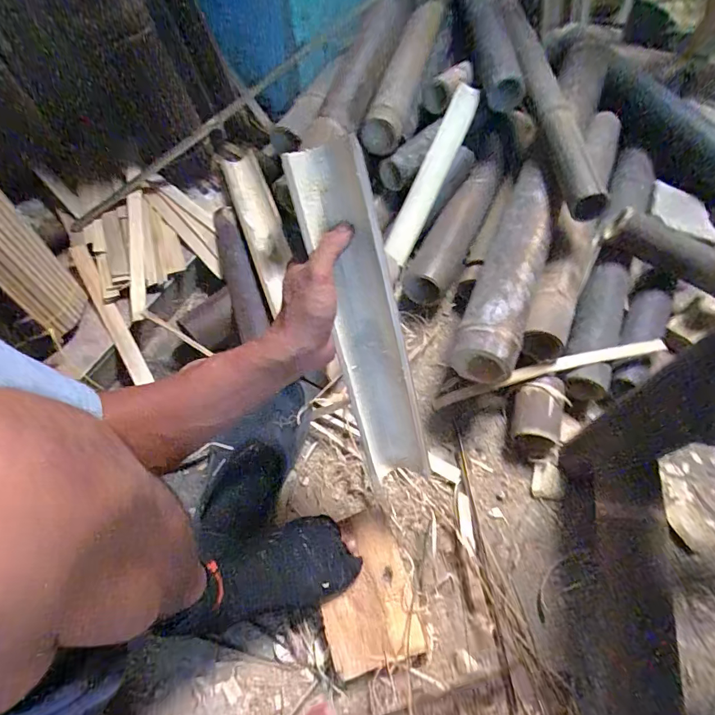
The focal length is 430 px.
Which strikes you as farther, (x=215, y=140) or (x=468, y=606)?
(x=215, y=140)

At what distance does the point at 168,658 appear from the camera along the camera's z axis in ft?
1.667

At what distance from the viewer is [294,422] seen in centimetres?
61.9

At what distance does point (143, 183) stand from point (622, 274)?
0.834 meters

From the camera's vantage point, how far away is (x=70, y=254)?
678 mm

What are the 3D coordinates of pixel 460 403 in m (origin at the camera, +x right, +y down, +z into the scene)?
(0.159, 0.071, 0.670)

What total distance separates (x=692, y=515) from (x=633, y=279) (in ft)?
1.260

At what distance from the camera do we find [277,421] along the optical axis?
612mm

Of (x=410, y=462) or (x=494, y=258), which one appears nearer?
(x=410, y=462)

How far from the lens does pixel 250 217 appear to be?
723 mm

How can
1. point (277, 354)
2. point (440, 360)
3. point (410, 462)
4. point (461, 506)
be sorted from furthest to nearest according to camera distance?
point (440, 360)
point (461, 506)
point (410, 462)
point (277, 354)

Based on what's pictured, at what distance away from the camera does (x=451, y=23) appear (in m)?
0.881

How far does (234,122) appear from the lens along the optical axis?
81.8cm

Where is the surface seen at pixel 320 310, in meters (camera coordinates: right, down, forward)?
(-0.033, -0.041, 0.378)

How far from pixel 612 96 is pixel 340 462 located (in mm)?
838

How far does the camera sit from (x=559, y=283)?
0.634 metres

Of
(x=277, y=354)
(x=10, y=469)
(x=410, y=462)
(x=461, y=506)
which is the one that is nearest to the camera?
(x=10, y=469)

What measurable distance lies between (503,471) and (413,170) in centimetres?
54.8

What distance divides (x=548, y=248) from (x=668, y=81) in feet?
1.554

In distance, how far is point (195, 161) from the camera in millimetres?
782

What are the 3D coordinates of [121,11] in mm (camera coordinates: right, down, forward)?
(-225, -330, 413)

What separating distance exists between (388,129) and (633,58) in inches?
19.47

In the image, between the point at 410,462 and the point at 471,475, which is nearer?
the point at 410,462
